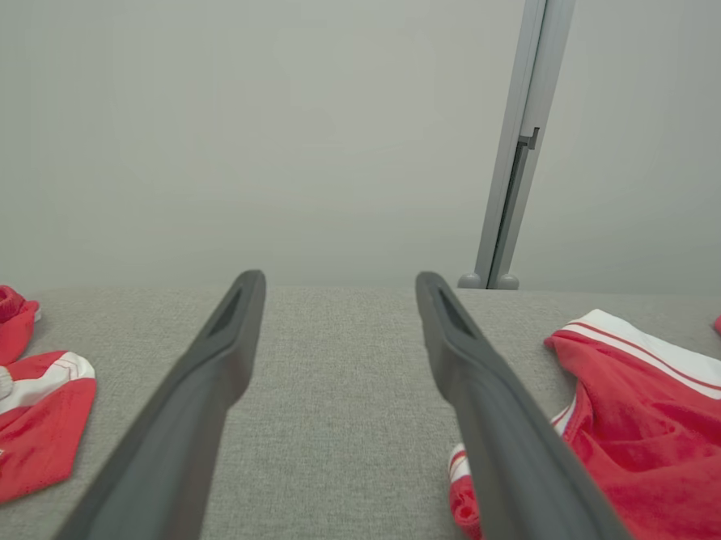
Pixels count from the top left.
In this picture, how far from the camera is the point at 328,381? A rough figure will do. 28 cm.
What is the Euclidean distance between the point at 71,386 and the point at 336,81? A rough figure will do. 51 cm.
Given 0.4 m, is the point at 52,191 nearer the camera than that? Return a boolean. False
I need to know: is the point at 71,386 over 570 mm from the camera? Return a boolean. False
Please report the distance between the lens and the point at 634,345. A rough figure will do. 30 cm.
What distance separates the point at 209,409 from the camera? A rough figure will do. 7 cm.
